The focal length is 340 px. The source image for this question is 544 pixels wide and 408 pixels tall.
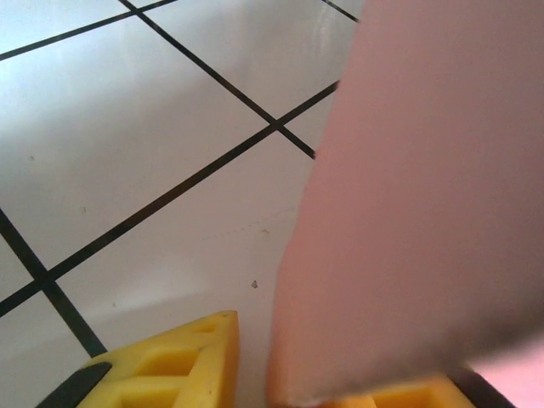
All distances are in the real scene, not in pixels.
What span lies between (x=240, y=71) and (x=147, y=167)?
2.66 inches

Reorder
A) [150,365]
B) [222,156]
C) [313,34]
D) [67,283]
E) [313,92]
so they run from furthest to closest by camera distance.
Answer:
1. [313,34]
2. [313,92]
3. [222,156]
4. [67,283]
5. [150,365]

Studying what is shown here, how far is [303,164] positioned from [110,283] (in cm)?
8.0

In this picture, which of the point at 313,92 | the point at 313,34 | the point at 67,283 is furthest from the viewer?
the point at 313,34

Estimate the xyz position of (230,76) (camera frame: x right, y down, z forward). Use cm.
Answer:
(-1.8, -6.0, 15.5)

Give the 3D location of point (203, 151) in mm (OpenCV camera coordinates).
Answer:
(-26, -21, 130)

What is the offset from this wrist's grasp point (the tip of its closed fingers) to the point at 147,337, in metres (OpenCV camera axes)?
(-0.036, 0.003, 0.000)

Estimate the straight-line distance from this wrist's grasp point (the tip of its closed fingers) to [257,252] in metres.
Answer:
0.026

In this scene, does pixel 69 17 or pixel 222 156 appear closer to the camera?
pixel 222 156

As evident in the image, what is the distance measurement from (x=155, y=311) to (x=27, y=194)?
2.36 inches

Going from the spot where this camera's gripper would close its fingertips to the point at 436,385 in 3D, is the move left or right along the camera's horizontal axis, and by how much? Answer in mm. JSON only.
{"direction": "right", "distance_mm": 27}

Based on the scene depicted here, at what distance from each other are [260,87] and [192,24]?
0.056 m

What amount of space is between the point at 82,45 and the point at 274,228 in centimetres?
12.4

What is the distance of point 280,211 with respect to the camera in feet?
0.398

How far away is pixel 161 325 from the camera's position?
0.314ft

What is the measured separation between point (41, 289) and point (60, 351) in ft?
0.064

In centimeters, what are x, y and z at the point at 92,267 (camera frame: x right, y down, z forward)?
(-5.4, 1.9, 10.1)

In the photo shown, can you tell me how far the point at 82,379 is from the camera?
0.059 m

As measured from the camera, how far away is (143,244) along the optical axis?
0.352 ft

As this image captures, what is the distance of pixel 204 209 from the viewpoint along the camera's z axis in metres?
0.117

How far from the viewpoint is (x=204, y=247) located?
0.110 meters

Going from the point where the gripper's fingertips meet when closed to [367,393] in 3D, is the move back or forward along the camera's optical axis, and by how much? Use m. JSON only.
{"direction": "back", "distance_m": 0.038}

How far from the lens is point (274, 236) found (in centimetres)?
11.5

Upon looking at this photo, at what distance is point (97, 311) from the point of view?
0.095 m

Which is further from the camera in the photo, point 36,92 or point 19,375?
point 36,92

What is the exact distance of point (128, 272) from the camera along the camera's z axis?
102 mm
